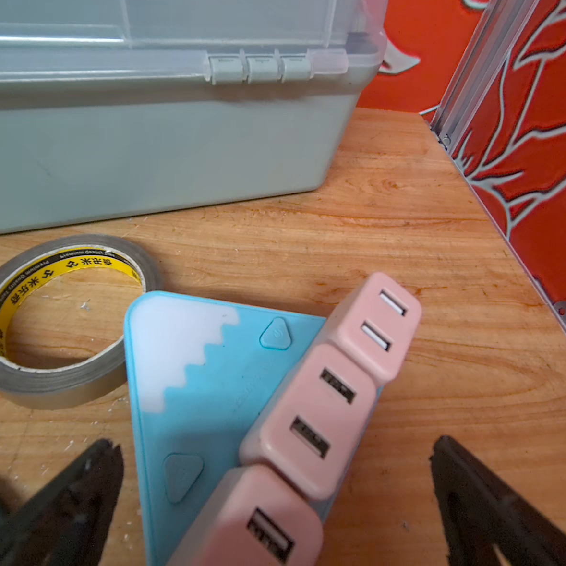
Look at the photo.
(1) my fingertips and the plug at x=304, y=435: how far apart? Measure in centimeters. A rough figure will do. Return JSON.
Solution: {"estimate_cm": 1}
